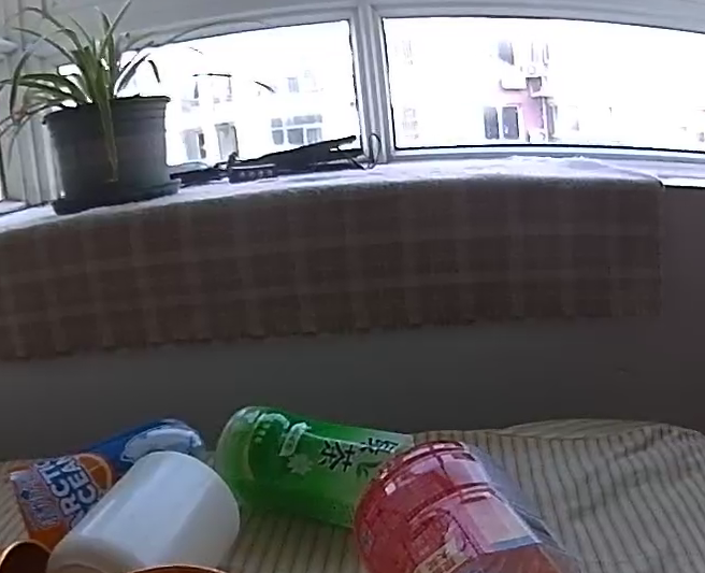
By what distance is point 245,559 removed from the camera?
1.173 ft

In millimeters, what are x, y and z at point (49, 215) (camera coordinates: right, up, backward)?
(-321, 87, -664)

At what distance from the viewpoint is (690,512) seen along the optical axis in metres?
0.363

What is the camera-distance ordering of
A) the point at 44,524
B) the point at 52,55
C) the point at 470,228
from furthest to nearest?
the point at 52,55 > the point at 470,228 > the point at 44,524

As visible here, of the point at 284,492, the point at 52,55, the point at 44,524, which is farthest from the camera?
the point at 52,55

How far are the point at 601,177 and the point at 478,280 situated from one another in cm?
15.1

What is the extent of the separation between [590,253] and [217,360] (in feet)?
1.163

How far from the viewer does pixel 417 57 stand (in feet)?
4.281

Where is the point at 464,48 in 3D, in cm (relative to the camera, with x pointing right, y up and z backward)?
(23.5, 49.7, -130.2)

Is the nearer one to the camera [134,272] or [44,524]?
[44,524]

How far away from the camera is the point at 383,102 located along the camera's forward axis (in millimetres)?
1304

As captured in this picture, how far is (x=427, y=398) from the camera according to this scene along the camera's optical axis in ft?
1.981

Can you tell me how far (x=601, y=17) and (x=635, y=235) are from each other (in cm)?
90.7

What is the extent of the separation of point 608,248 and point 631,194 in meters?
0.056

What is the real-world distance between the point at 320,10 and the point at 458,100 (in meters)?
0.329

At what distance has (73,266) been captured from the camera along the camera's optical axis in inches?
22.99

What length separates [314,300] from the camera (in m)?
0.590

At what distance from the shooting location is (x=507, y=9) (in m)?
1.257

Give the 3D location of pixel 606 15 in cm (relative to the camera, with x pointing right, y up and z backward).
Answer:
(53.6, 59.2, -125.3)

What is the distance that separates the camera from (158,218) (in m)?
0.577

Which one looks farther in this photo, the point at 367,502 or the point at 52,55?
the point at 52,55

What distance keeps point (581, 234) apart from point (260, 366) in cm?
31.6

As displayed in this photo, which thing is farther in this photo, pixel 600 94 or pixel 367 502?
pixel 600 94
